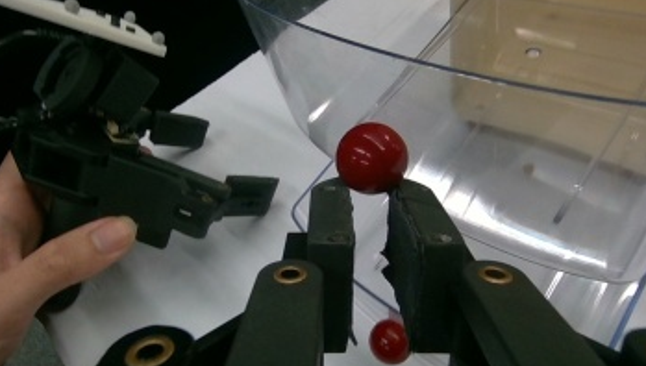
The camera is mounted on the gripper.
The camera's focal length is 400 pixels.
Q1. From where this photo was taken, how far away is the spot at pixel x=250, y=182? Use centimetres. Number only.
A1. 22.9

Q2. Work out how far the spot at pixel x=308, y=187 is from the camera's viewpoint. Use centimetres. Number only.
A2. 26.5

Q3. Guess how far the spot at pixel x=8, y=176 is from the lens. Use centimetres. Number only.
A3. 20.5

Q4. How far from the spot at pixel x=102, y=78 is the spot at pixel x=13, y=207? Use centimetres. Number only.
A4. 8.0

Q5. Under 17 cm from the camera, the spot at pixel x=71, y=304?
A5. No

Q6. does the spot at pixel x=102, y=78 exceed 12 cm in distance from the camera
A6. Yes

